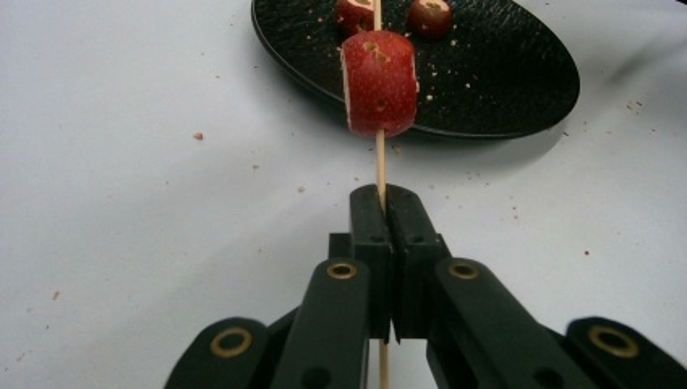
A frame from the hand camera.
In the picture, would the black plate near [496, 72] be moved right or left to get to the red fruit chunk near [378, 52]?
left
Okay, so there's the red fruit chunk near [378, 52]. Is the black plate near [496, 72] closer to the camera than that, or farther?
farther
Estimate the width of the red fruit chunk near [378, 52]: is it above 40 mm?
No.
